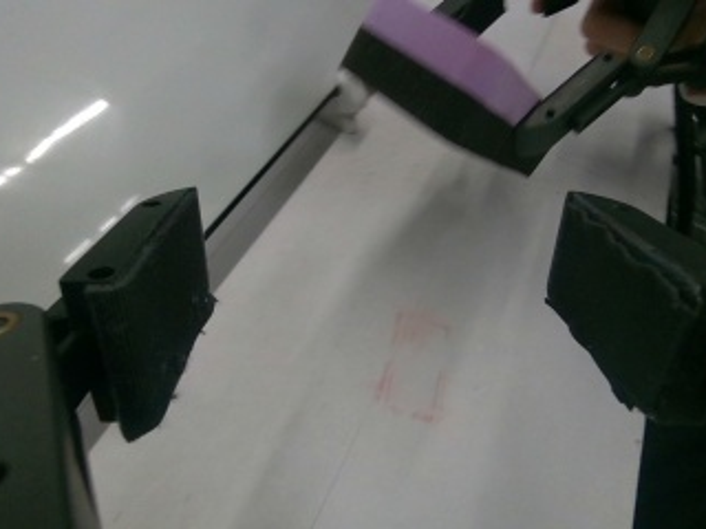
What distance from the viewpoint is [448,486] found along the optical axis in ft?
0.583

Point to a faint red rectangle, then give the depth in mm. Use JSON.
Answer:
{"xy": [415, 366], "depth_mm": 202}

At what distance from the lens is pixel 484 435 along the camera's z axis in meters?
0.191

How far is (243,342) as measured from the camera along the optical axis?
19.5 cm

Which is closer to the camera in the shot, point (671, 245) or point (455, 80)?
point (671, 245)

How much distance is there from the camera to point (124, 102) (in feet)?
0.532

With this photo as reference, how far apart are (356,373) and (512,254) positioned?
4.21 inches

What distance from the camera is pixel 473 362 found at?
0.207m

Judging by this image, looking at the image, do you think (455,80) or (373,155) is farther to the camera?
(373,155)

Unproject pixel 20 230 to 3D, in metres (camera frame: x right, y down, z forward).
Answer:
(-0.097, -0.010, 0.138)

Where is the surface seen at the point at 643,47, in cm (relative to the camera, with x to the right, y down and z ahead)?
(9.9, -7.4, 16.3)

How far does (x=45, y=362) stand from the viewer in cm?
6.2

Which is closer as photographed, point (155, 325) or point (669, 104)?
point (155, 325)

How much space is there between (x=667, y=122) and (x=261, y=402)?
1.097 feet

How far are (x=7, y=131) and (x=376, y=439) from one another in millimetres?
158

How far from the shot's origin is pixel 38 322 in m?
0.069

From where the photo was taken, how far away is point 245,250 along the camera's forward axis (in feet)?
0.718

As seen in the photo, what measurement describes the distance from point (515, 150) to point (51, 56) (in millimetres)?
155
